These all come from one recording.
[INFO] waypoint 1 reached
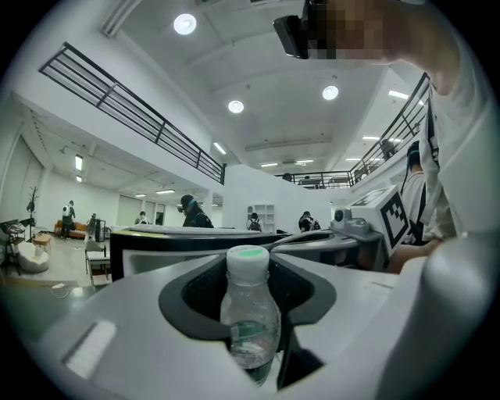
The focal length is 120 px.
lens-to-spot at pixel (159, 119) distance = 2.24 m
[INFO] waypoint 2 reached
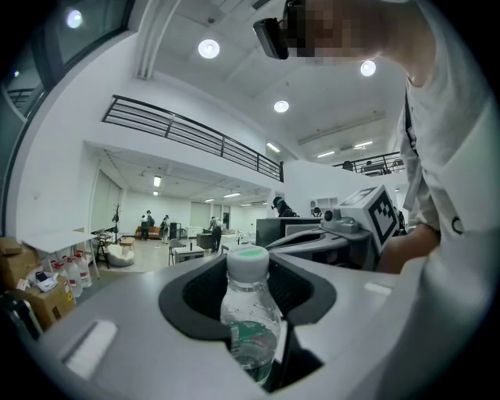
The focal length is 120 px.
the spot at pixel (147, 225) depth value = 5.11 m
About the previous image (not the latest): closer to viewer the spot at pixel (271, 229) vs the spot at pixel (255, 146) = The spot at pixel (271, 229)
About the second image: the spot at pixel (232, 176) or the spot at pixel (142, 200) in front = The spot at pixel (232, 176)
